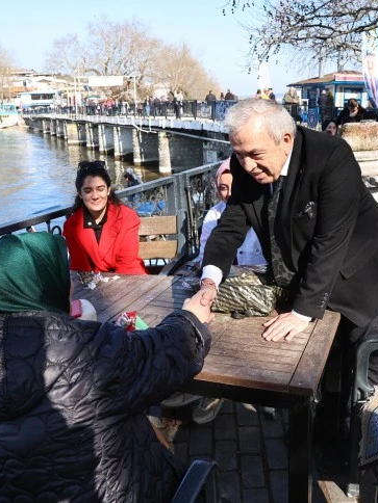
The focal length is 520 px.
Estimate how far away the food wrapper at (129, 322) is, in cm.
209.4
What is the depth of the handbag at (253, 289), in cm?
225.8
